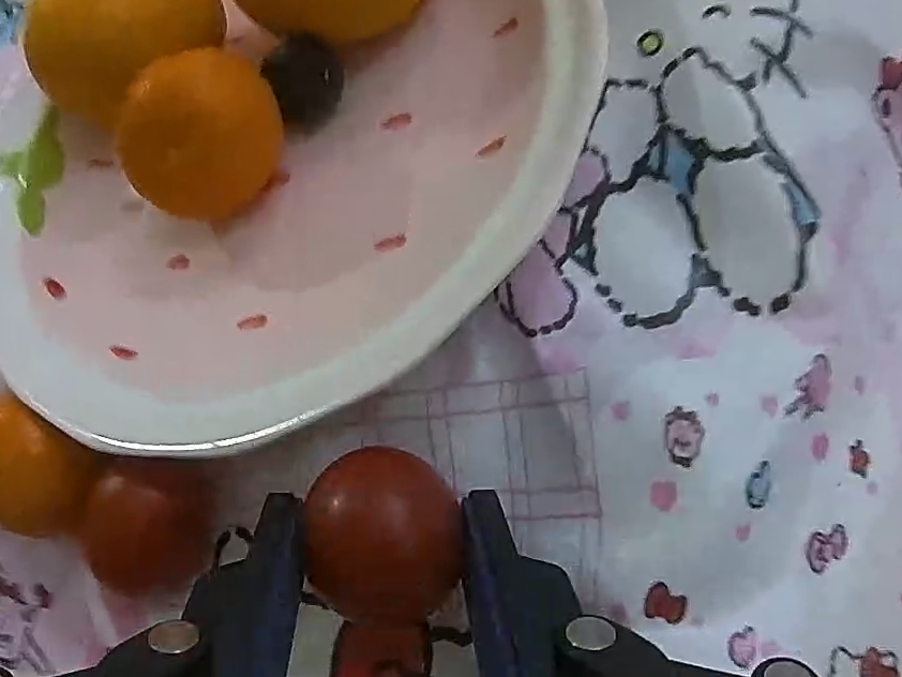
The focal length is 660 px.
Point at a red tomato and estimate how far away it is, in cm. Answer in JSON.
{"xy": [382, 533], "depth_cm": 10.3}
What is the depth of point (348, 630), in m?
0.140
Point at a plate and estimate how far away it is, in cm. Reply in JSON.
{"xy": [549, 84], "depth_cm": 13.2}
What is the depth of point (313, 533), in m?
0.107
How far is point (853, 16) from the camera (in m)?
0.113
